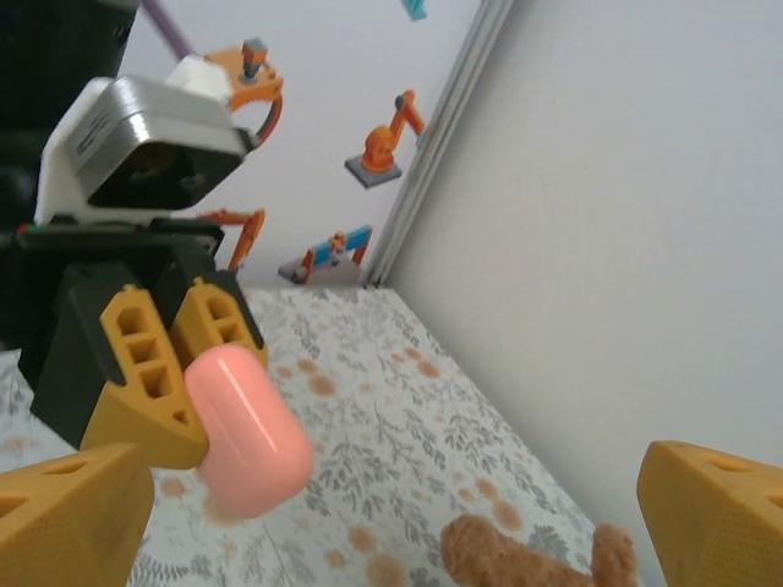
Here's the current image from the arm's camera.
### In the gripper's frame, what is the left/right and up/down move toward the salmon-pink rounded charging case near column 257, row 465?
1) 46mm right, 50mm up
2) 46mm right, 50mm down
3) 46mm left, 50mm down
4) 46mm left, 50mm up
3

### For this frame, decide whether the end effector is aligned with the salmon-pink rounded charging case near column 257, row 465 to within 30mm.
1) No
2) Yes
1

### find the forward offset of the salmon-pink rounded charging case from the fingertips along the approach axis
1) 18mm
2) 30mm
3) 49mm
3

